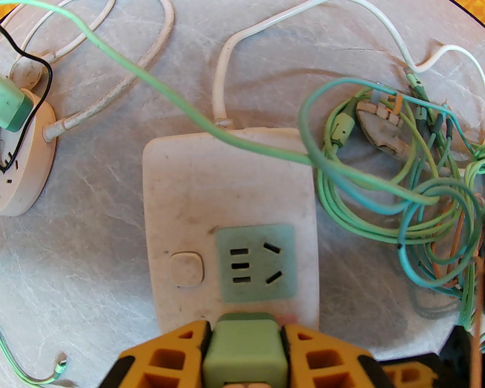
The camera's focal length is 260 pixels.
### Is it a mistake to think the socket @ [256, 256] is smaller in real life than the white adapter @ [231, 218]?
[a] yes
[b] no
[b] no

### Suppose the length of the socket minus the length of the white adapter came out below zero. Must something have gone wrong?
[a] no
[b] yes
[a] no

